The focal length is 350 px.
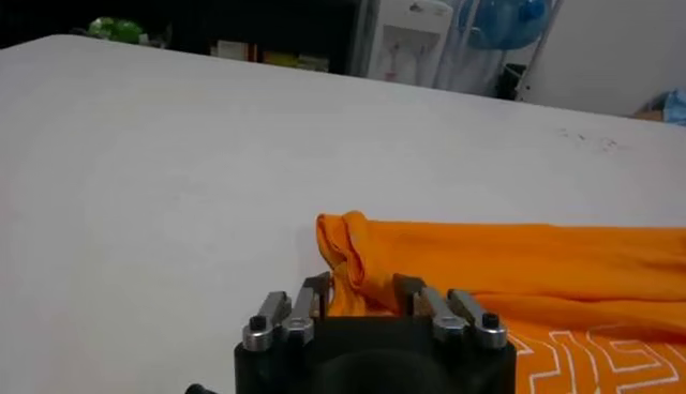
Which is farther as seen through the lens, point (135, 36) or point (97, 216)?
point (135, 36)

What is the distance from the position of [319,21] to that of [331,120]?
4.610 feet

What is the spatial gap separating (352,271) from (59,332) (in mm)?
168

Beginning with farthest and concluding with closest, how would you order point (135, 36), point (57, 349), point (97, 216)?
point (135, 36) → point (97, 216) → point (57, 349)

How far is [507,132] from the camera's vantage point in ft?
1.719

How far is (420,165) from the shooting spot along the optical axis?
0.393 meters

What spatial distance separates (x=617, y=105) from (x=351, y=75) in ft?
5.215

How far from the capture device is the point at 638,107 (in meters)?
2.029

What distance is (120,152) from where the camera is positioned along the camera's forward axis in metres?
0.321

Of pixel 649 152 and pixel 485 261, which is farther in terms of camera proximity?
pixel 649 152

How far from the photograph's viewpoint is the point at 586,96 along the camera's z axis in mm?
1979

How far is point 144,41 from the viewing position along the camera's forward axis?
1427mm

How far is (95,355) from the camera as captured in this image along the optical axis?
0.557 feet

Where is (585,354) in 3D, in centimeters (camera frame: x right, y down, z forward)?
(16.5, 10.6, 24.0)

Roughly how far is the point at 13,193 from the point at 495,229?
14.81 inches

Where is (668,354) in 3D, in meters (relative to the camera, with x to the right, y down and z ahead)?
(0.229, 0.110, 0.248)

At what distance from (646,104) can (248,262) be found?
8.578ft

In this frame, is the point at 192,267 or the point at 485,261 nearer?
the point at 192,267

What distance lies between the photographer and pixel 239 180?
12.37 inches

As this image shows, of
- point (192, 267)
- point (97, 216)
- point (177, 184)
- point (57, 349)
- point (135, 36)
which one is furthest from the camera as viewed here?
point (135, 36)

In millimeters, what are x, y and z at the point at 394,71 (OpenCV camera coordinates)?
(207, -548, 1492)

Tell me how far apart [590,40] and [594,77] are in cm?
21.7

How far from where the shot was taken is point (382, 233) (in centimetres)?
27.3
